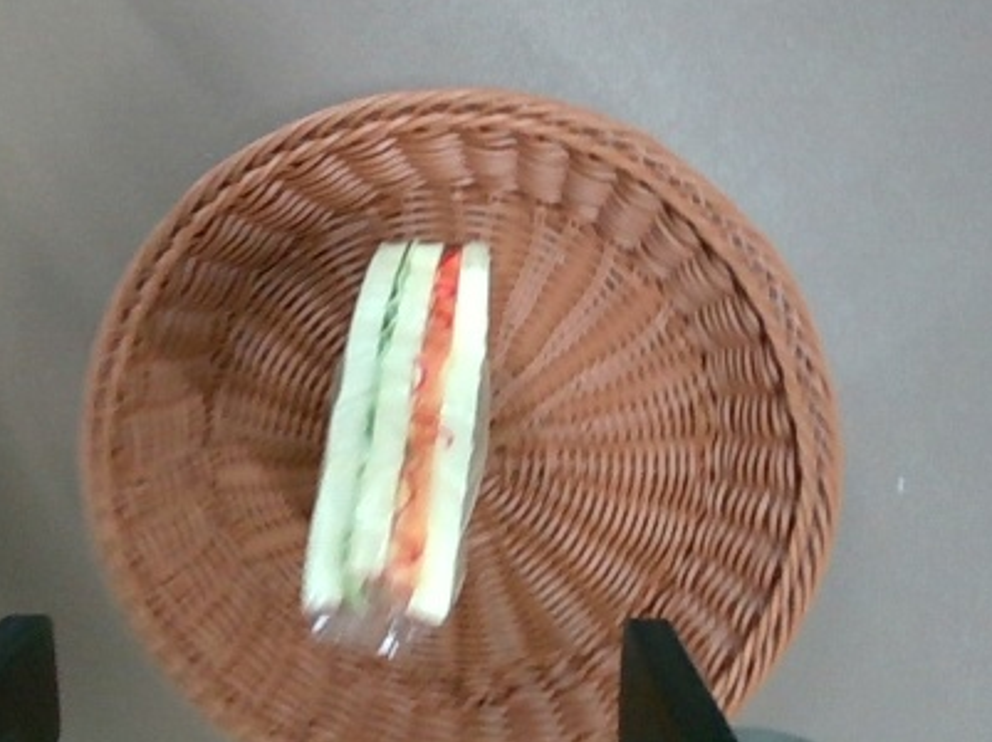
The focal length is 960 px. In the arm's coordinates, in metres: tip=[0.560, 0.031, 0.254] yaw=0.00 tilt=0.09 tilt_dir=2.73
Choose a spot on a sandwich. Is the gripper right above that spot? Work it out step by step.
Sandwich: pixel (406, 441)
Where the gripper would land: (419, 410)
Gap right in the image ≈ -0.004 m
Gap up in the image ≈ -0.009 m
Image right, in the arm's axes = (cos(yaw), sin(yaw)) = (cos(0.00), sin(0.00)) = (1.000, 0.000)
Image up, in the arm's axes = (-sin(yaw), cos(yaw)) = (0.000, 1.000)
Move = gap right · image right + gap up · image up = -0.004 · (1.000, 0.000) + (-0.009) · (0.000, 1.000) = (-0.004, -0.009) m
New position = tip + move = (0.560, 0.031) + (-0.004, -0.009) = (0.556, 0.022) m
Length of the move = √((-0.004)² + (-0.009)²) = 0.010 m
Lined up (within 0.02 m)? 0.010 < 0.02, so yes
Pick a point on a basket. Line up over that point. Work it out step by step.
Basket: pixel (659, 463)
Where the gripper would land: (419, 410)
Gap right in the image ≈ 0.095 m
Gap up in the image ≈ -0.037 m
Image right, in the arm's axes = (cos(yaw), sin(yaw)) = (cos(0.00), sin(0.00)) = (1.000, 0.000)
Image up, in the arm's axes = (-sin(yaw), cos(yaw)) = (0.000, 1.000)
Move = gap right · image right + gap up · image up = 0.095 · (1.000, 0.000) + (-0.037) · (0.000, 1.000) = (0.095, -0.037) m
New position = tip + move = (0.560, 0.031) + (0.095, -0.037) = (0.655, -0.006) m
Length of the move = √(0.095² + (-0.037)²) = 0.102 m
Lined up before the move (within 0.02 m)? 0.102 ≥ 0.02, so no
